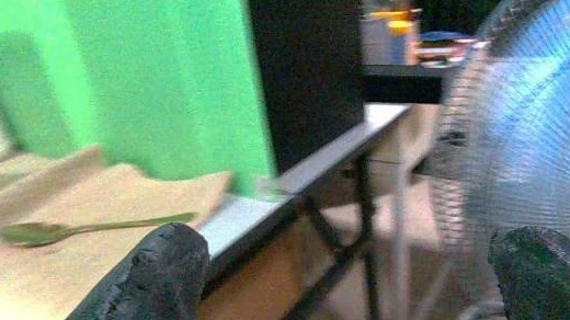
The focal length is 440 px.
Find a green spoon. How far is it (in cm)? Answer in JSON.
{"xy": [77, 227], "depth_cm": 41.8}
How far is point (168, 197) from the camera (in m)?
0.460
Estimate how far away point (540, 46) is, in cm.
35.3
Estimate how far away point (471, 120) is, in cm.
40.2
